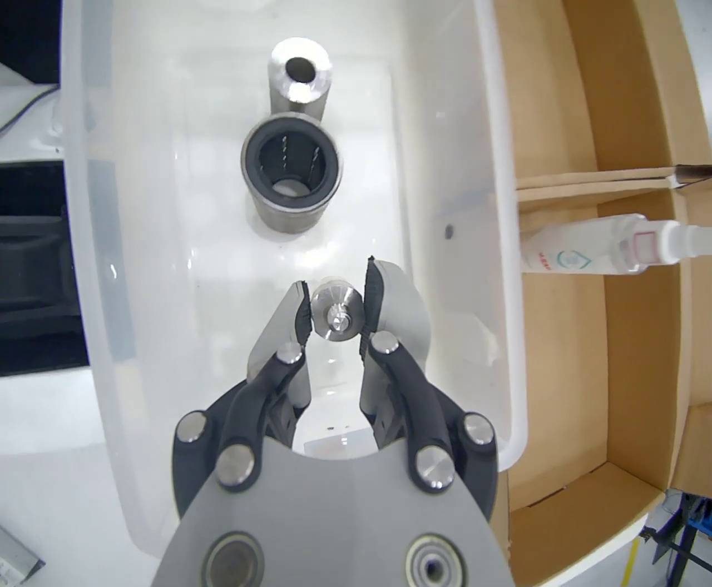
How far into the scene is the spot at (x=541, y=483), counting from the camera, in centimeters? ~26.6 cm
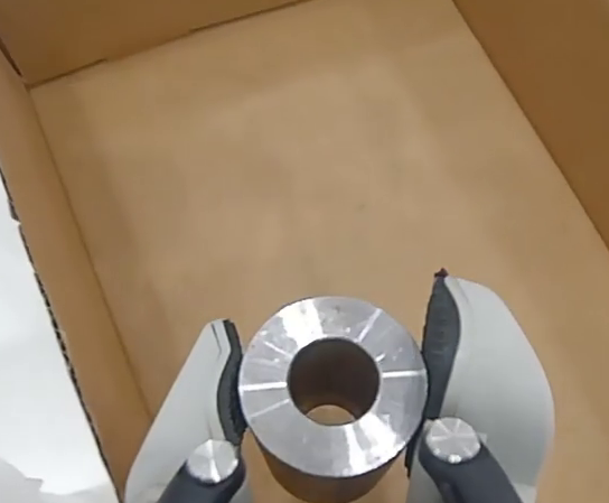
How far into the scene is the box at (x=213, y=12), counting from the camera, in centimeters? ~25.0 cm
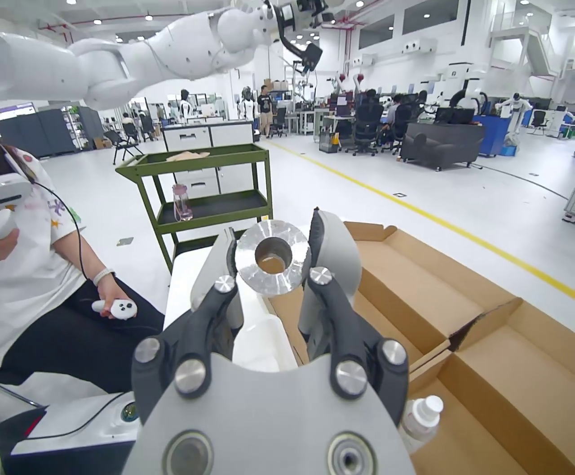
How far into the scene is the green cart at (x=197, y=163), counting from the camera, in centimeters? ~101.9 cm
